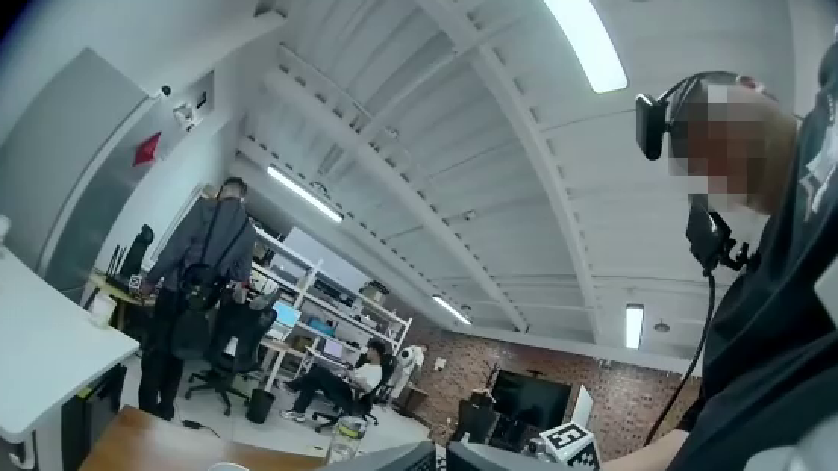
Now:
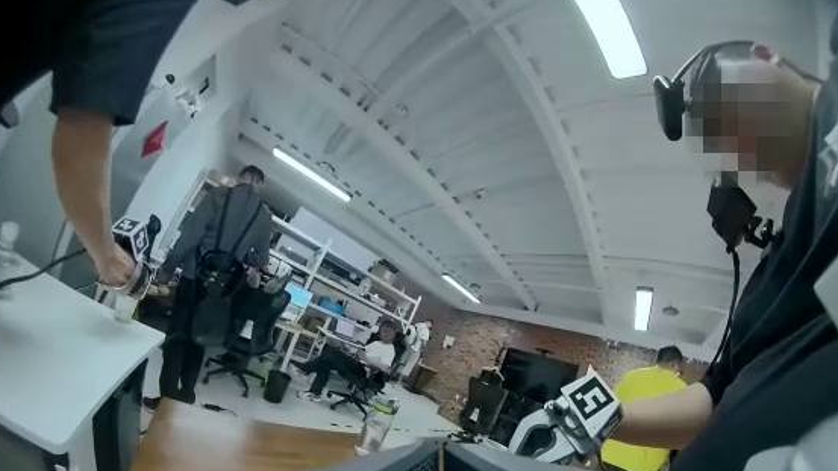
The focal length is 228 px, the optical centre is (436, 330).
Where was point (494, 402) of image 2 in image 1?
[485, 425]
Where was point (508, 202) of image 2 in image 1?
[496, 223]
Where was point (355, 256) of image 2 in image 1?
[347, 277]
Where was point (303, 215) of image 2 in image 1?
[297, 235]
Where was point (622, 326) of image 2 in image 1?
[613, 345]
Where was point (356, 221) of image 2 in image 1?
[348, 242]
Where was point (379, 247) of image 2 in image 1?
[371, 268]
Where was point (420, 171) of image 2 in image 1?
[410, 193]
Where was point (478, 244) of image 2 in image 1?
[467, 266]
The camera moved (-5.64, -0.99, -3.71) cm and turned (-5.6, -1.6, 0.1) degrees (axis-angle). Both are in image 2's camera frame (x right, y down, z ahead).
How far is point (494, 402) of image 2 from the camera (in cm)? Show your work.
Same point in image 1: (485, 425)
Lens distortion: small
Corrected for the turn = (485, 425) rotated by (5.6, 1.6, -0.1) degrees = (490, 400)
Parallax in x = 490 - 494 = -4 px, too small to triangulate
Depth: about 275.4 cm
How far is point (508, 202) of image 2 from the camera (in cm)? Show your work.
Same point in image 1: (496, 223)
Lens distortion: too large to triangulate
Depth: about 225.8 cm
